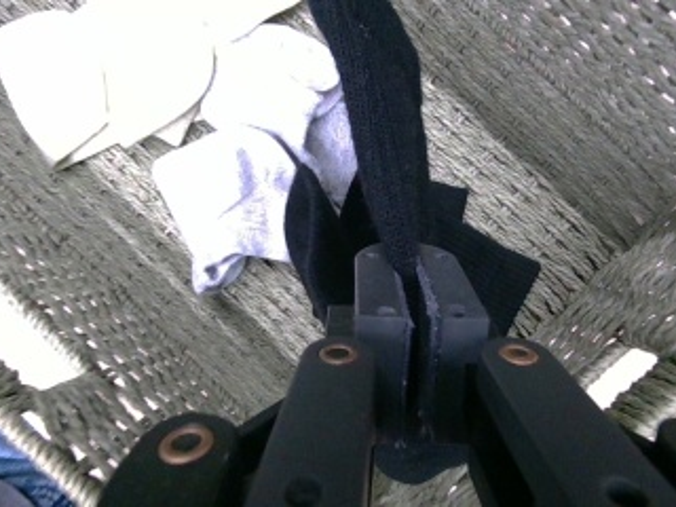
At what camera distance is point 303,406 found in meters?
0.06

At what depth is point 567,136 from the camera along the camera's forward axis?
0.23 m

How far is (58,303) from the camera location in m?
0.22

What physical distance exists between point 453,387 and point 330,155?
0.599ft

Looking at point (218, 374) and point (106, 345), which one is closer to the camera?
point (106, 345)

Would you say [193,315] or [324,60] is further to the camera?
[193,315]

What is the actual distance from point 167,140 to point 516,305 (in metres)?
0.21

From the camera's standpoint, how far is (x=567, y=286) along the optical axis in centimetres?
24.0

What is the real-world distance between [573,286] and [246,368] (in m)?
0.19

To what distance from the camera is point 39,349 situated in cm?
20.0

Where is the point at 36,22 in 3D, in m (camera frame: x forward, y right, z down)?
(0.256, -0.163, -0.126)

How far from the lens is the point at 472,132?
0.24m

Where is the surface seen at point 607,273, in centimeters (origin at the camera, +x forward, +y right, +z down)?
(22.7, 13.8, 1.0)

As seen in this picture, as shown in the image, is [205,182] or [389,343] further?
[205,182]

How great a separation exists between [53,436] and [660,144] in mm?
278

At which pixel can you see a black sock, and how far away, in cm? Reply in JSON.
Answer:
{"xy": [383, 127], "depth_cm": 9.3}

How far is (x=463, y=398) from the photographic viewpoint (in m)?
0.08

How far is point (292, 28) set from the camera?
0.25 meters
